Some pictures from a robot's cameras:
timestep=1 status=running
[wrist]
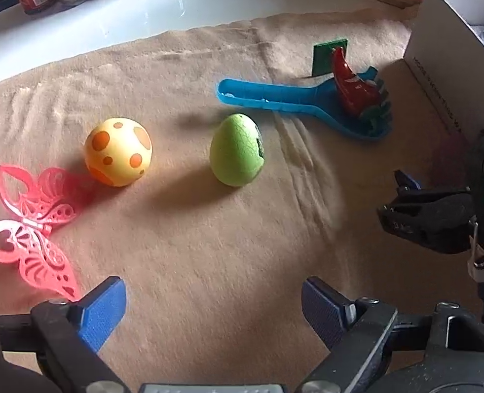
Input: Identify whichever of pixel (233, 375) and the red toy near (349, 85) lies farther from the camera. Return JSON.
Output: {"result": "red toy near (349, 85)"}
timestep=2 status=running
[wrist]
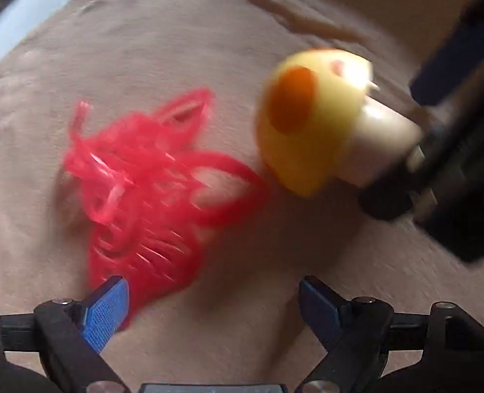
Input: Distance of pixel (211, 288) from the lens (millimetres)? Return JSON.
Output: {"result_mm": 170}
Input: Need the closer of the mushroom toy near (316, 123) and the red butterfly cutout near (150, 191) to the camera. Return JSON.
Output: {"result": "mushroom toy"}
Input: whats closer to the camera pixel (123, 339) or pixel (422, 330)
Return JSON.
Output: {"result": "pixel (422, 330)"}
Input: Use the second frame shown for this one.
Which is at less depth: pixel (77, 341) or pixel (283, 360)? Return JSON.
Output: {"result": "pixel (77, 341)"}
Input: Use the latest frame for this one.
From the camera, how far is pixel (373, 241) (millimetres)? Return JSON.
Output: {"result_mm": 158}
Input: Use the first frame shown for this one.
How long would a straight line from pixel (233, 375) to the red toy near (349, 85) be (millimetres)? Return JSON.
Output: {"result_mm": 293}
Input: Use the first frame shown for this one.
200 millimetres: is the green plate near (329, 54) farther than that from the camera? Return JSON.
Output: {"result": true}
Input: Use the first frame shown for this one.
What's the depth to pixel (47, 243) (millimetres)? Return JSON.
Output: {"result_mm": 295}
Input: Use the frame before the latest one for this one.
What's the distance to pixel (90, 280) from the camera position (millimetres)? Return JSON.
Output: {"result_mm": 303}
